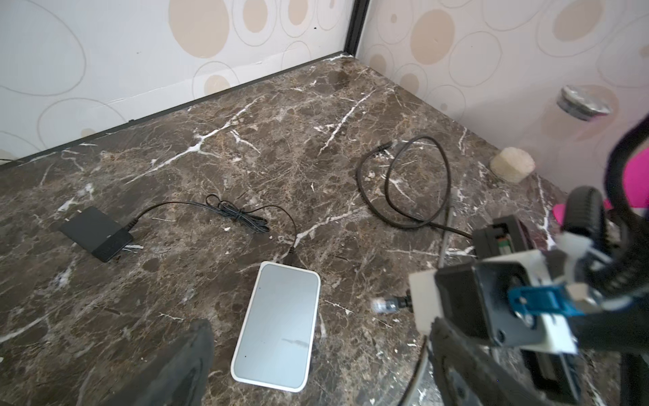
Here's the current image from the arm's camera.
Query: In the camera view, which way is the switch from the black power adapter: left or right? Return JSON.
Result: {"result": "right"}
Query: As seen in the frame, should the black power adapter be carried up or down to reach the switch? Return JSON.
Result: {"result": "down"}
Query: For grasp planning: is the width of the switch more than 20 cm? Return JSON.
Result: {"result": false}
